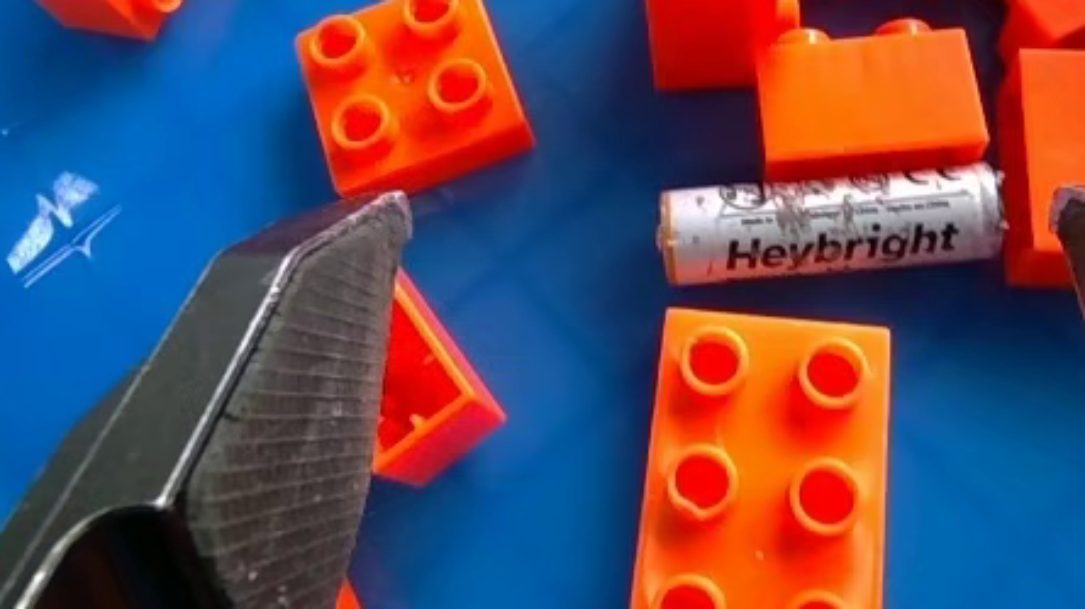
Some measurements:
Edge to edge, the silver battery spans 1.3 centimetres.
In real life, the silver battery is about 4.9 centimetres long.
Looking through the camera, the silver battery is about 13.8 centimetres away.
